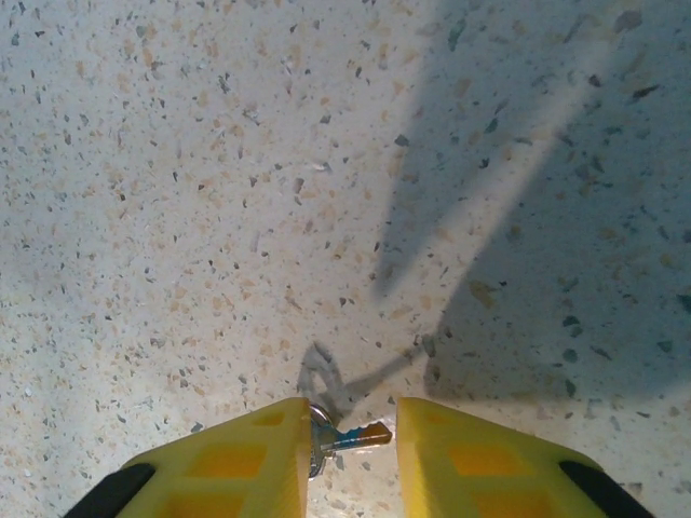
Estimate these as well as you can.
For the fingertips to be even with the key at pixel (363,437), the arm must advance 0.5 cm.
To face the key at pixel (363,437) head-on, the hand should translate 0.3 cm right and 1.2 cm down.
